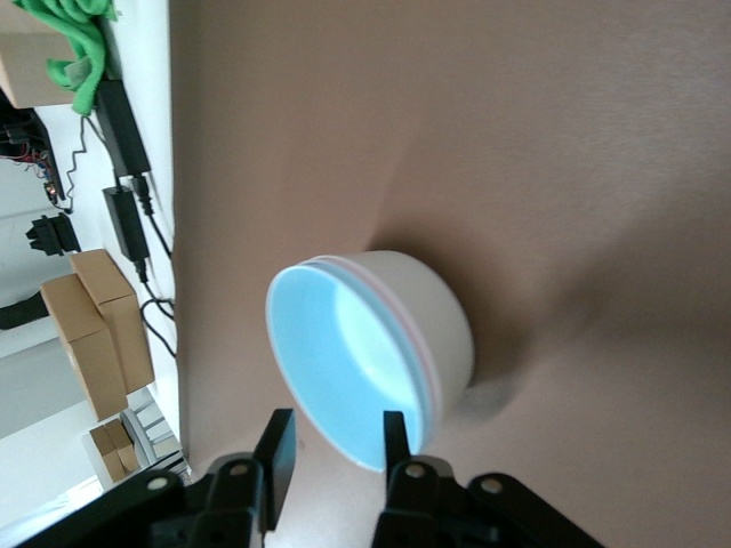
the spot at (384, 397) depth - 0.285 m
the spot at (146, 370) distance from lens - 1.034 m
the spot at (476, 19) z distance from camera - 0.185 m
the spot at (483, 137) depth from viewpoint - 0.201 m
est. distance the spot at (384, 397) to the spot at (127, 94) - 0.497 m
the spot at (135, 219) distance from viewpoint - 0.675 m
